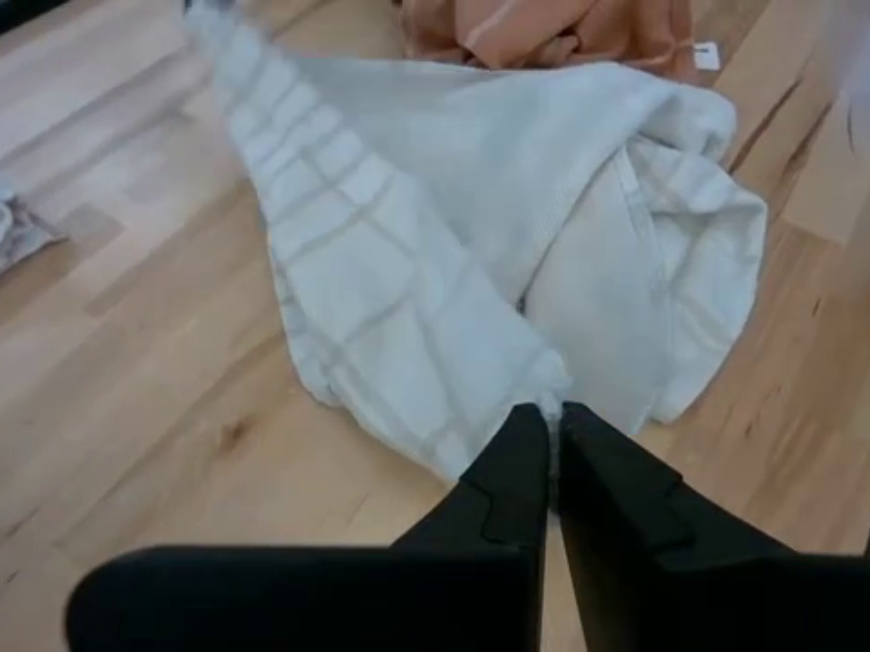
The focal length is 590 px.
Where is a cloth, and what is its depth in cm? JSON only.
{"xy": [497, 35], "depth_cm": 41.1}
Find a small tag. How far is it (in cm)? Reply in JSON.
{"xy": [705, 55], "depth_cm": 48.6}
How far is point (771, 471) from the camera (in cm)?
29.2
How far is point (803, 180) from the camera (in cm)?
40.8
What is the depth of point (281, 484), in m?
0.285
